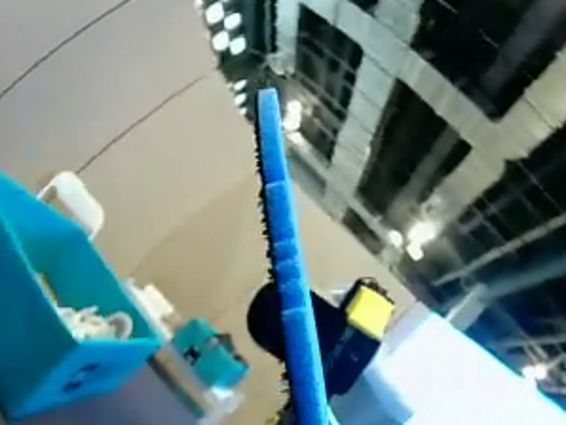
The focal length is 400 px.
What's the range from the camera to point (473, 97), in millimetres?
It's 4592 millimetres away.
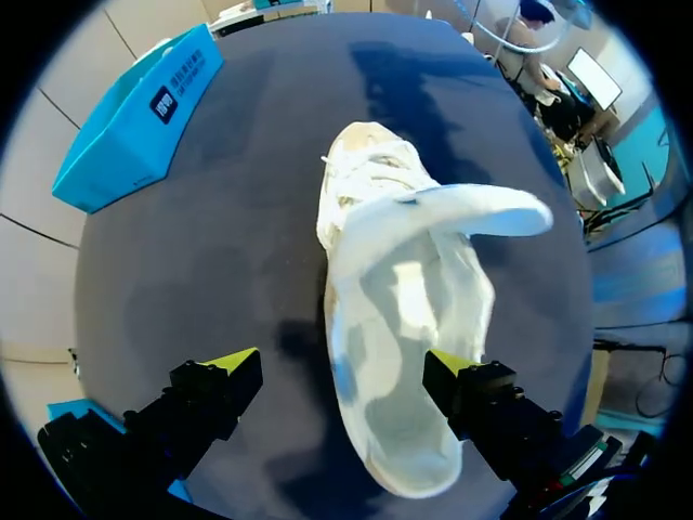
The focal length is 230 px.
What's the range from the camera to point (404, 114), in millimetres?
It's 251 millimetres away.
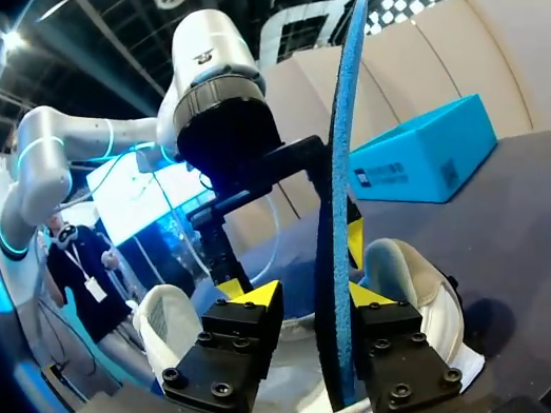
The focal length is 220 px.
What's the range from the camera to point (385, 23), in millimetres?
It's 3310 millimetres away.
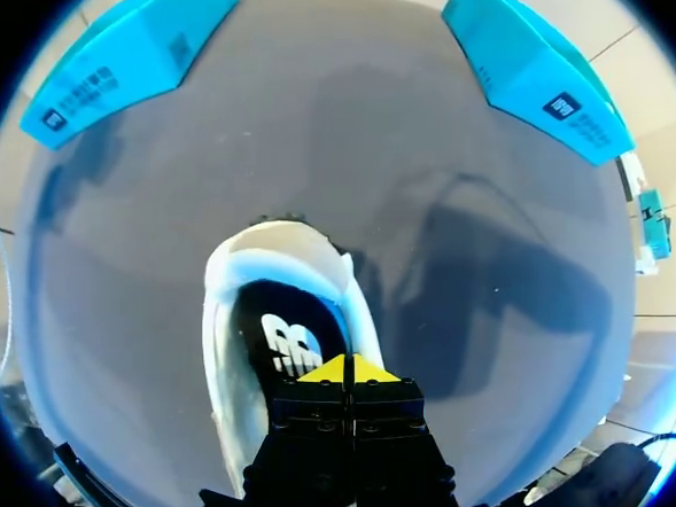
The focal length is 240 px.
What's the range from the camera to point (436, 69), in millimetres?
It's 238 millimetres away.
